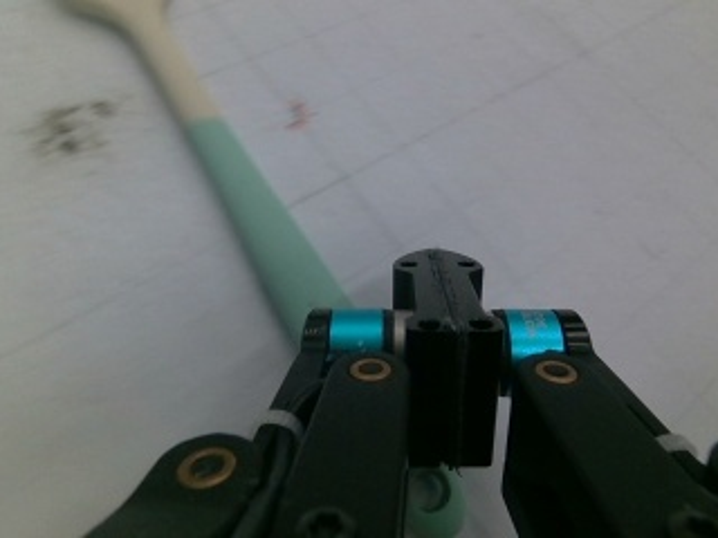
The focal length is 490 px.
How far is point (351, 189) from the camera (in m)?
0.128
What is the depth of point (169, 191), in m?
0.120
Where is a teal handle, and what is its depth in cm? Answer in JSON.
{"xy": [297, 281], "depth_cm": 11.5}
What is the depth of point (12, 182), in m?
0.114
